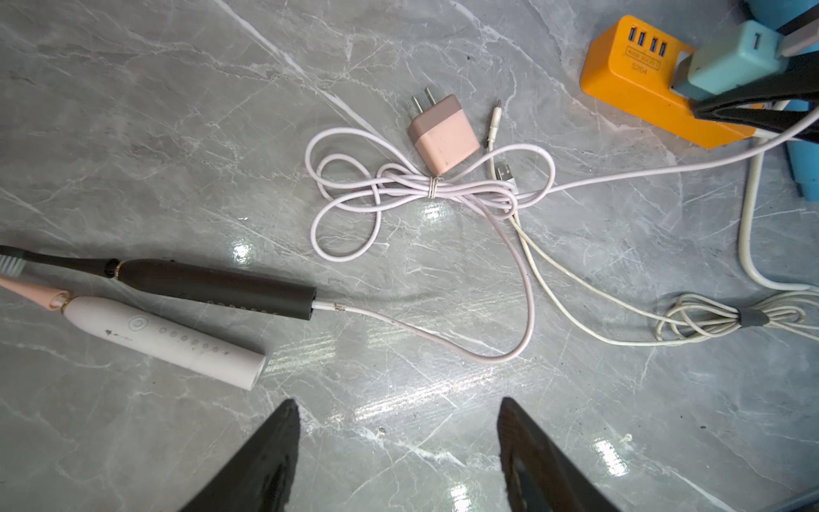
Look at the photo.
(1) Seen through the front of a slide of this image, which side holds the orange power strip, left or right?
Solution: right
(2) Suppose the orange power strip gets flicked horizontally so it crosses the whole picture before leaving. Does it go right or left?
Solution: left
